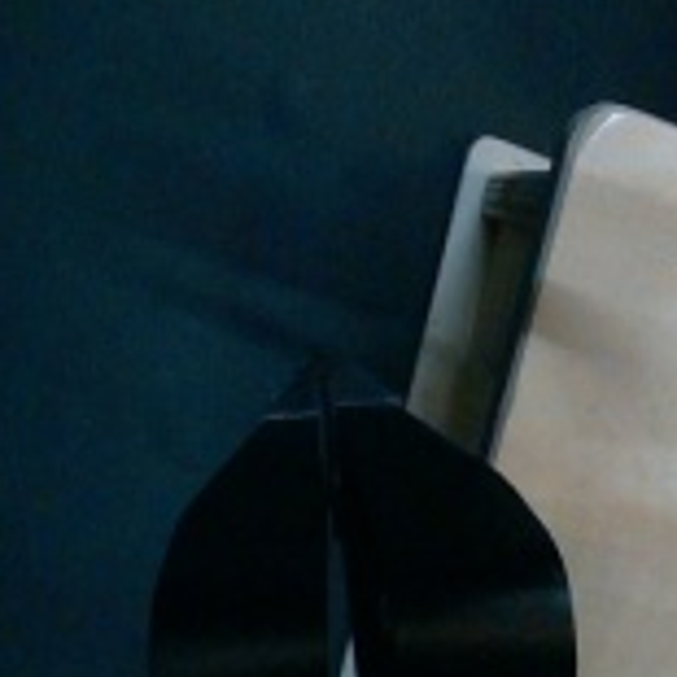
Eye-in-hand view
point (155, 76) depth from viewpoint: 8.4 in.
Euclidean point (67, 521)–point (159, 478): 1.4 in.
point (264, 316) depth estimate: 8.8 in.
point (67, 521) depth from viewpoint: 9.3 in.
